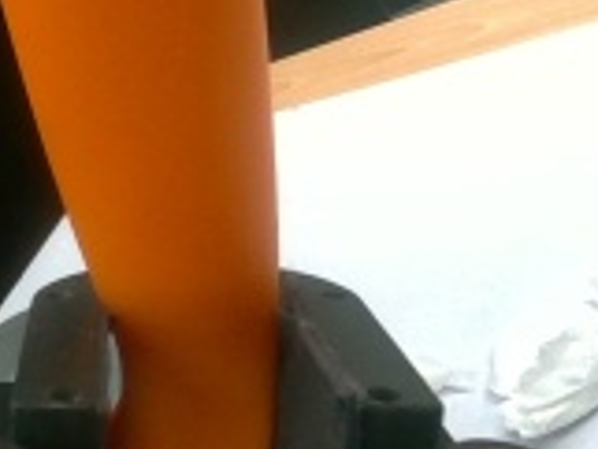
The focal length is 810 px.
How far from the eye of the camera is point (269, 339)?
9.7 cm

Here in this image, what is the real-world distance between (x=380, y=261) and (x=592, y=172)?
0.08m

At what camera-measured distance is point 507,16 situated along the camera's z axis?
0.47 meters

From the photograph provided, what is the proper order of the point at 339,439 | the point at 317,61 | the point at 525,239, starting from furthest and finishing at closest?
the point at 317,61 > the point at 525,239 > the point at 339,439

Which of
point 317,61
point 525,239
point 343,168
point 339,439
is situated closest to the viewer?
point 339,439

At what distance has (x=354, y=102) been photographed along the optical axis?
468 mm

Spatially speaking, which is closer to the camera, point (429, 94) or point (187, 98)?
point (187, 98)

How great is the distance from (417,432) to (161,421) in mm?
31

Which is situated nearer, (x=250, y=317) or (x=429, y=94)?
(x=250, y=317)

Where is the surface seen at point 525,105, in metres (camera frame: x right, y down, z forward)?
(0.092, -0.049, 0.377)

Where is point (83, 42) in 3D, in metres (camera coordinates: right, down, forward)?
(-0.022, -0.019, 0.081)

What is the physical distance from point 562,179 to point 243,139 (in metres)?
0.26

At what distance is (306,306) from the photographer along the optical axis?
0.324ft

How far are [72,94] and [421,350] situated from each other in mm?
240

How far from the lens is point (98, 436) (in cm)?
7.2

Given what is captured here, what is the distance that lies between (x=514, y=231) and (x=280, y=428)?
0.24m

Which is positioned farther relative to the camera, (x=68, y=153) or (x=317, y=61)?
(x=317, y=61)

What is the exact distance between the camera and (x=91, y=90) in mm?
83

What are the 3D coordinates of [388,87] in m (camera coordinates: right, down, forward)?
(0.045, -0.073, 0.462)

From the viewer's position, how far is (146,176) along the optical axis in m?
0.09

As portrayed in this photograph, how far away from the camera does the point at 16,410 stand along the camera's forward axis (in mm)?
70

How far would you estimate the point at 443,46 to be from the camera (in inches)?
18.88
